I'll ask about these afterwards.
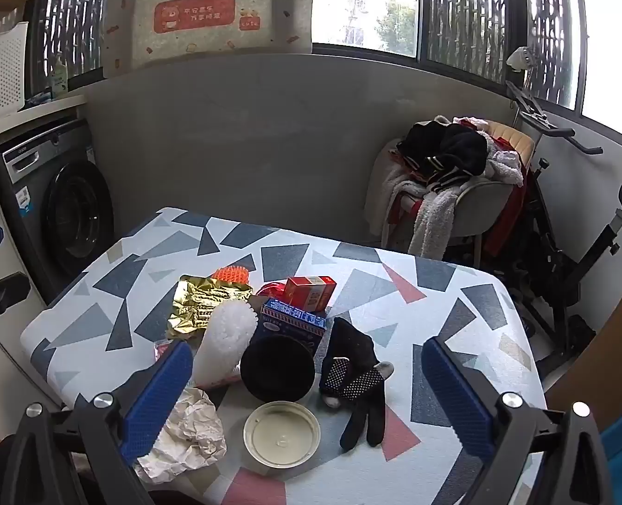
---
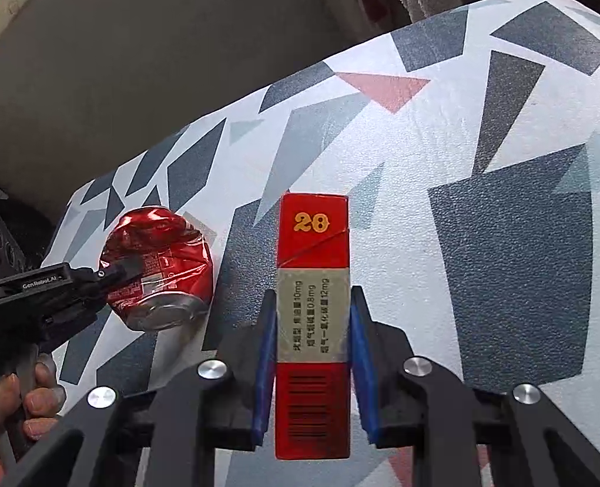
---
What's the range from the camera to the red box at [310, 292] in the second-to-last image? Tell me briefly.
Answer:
It's roughly 437 mm from the lens.
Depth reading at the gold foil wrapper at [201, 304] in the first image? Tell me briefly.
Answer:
I'd say 403 mm.
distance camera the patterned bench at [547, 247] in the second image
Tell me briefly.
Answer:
About 168 mm from the camera.
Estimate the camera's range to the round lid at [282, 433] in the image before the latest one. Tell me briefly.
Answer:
298 mm.
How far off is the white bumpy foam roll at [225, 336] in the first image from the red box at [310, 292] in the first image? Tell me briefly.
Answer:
Roughly 187 mm in a straight line.
